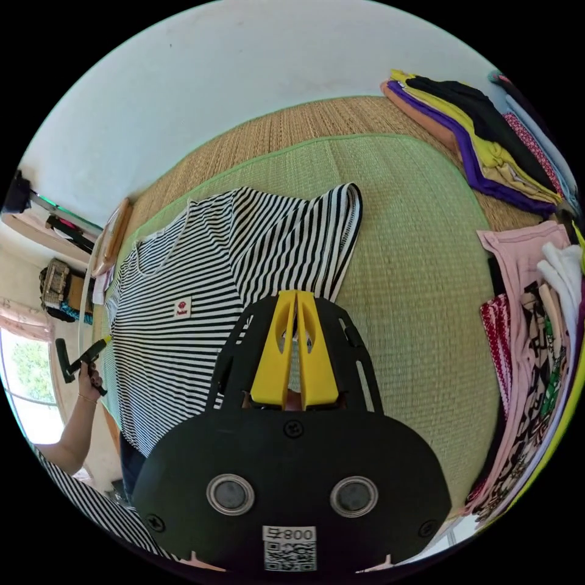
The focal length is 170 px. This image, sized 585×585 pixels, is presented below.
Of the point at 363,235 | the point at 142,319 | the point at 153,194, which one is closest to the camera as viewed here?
the point at 363,235

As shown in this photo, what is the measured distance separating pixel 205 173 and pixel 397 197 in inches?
17.06

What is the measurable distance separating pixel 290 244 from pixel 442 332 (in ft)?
0.66

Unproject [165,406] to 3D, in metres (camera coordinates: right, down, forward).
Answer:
(-0.244, 0.208, 0.232)

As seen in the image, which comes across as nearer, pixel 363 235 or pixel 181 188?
pixel 363 235

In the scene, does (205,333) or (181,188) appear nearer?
(205,333)

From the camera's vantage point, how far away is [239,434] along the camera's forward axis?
42 millimetres

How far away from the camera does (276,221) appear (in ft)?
0.71

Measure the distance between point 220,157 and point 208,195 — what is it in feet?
0.47

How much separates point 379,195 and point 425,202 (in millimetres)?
65

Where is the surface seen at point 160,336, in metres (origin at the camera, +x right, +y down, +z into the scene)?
(-0.252, 0.074, 0.264)

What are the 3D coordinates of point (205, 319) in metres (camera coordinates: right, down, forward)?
(-0.128, 0.032, 0.231)

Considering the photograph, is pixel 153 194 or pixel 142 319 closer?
pixel 142 319

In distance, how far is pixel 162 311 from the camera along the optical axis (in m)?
0.27

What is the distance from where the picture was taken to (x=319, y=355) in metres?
0.07

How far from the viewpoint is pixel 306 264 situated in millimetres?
195

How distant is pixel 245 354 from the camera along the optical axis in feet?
0.24

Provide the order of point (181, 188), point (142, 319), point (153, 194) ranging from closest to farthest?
1. point (142, 319)
2. point (181, 188)
3. point (153, 194)

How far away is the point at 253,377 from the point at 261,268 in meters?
0.17

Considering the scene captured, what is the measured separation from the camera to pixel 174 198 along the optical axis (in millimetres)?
366

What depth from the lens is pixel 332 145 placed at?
22.2 centimetres

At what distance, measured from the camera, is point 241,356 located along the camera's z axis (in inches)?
2.86

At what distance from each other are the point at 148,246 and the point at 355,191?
1.620 feet
